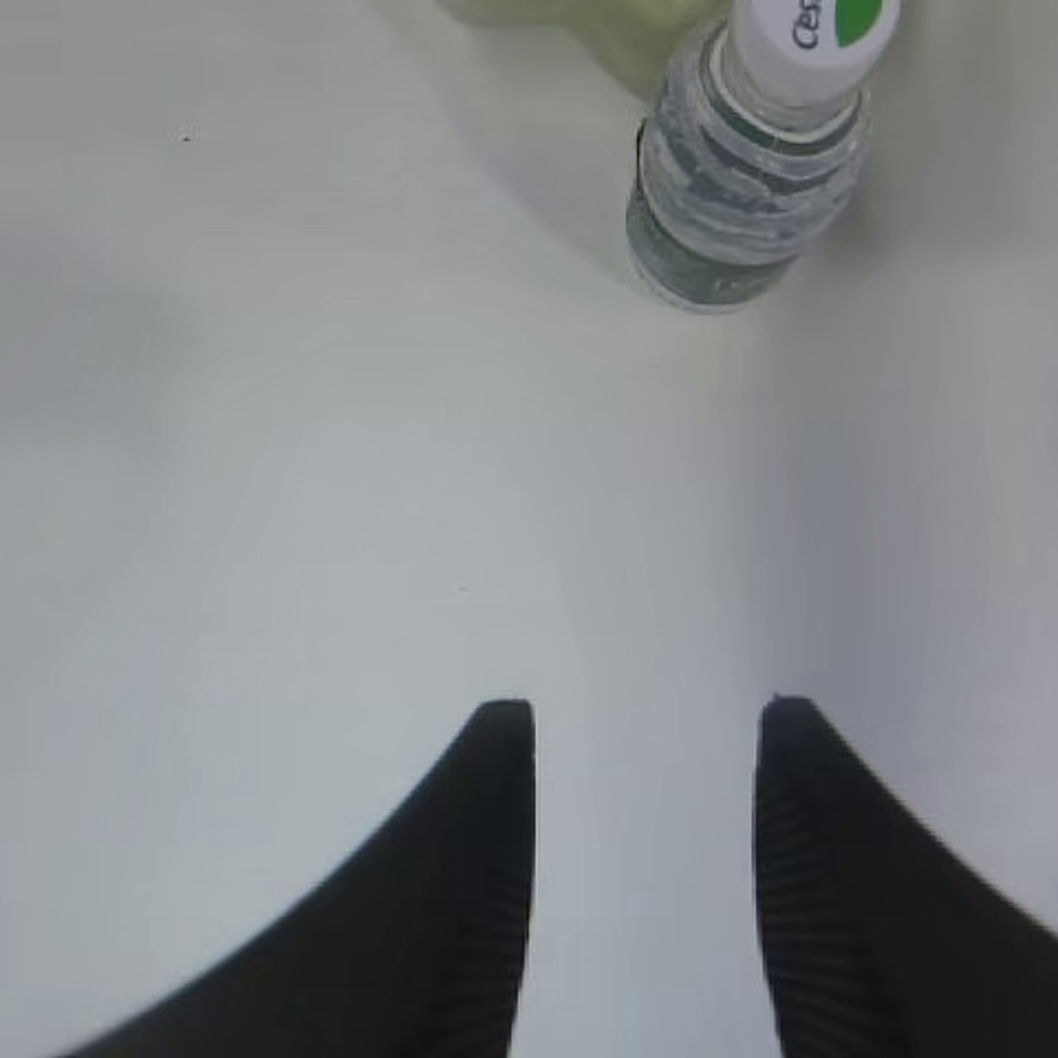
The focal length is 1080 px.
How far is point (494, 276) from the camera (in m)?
0.390
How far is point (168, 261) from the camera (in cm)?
38.5
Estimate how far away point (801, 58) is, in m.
0.219
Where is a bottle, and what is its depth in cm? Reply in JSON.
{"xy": [754, 133], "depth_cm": 25.3}
